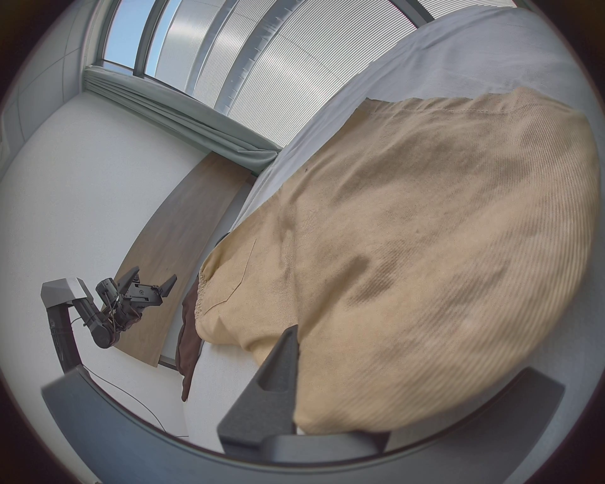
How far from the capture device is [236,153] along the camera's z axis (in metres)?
1.084

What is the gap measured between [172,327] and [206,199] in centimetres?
81.2

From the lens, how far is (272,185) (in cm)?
48.6

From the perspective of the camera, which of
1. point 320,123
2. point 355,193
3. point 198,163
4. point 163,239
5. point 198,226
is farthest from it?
point 198,163

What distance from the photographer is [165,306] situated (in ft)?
2.169

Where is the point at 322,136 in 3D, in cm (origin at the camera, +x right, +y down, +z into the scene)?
(4.5, -23.3, 32.1)

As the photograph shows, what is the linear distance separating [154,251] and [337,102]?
3.673ft

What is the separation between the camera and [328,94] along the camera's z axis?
31.19 inches

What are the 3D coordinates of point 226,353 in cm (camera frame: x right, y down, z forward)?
(-10.8, 15.9, 19.4)

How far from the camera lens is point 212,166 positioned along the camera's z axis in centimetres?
110.6

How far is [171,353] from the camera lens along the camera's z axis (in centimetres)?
60.9

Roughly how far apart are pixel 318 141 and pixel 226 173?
3.560 feet

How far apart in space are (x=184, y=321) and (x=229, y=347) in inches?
14.18

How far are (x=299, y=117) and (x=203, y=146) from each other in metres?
0.793

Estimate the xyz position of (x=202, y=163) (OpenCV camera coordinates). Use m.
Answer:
(-0.759, -0.604, 1.059)

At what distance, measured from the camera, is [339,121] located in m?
0.299

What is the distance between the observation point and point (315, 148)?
32.1 cm

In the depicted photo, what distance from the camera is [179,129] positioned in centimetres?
90.6

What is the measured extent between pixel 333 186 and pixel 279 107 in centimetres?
111.9

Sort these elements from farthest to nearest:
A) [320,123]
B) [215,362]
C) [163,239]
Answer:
[163,239]
[320,123]
[215,362]

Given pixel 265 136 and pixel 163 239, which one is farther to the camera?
pixel 265 136

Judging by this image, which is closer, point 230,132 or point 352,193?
point 352,193

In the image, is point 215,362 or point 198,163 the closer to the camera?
point 215,362
